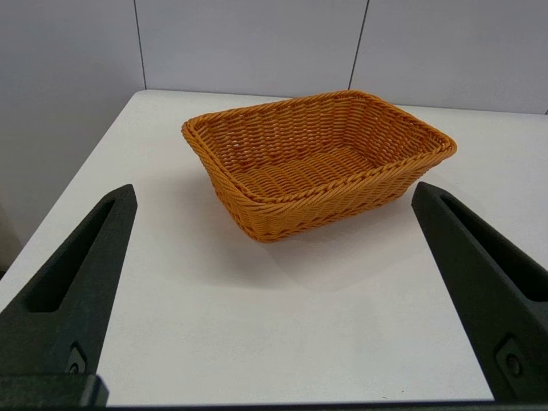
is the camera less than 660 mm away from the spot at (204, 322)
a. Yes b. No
a.
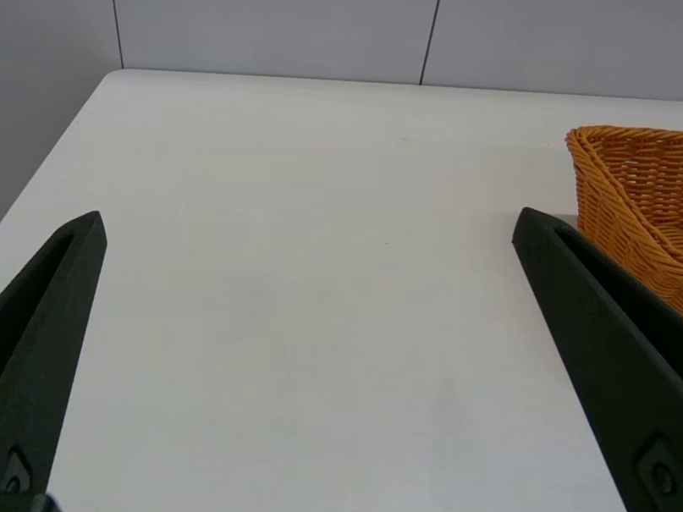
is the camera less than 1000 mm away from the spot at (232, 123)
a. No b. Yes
b.
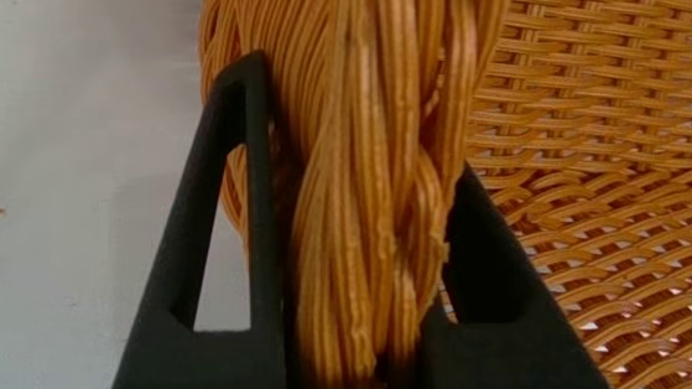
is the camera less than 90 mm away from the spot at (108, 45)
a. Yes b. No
b.
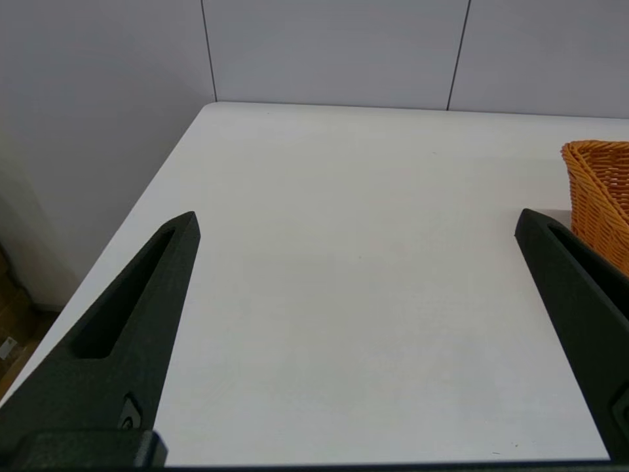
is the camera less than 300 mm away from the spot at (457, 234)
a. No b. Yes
a.
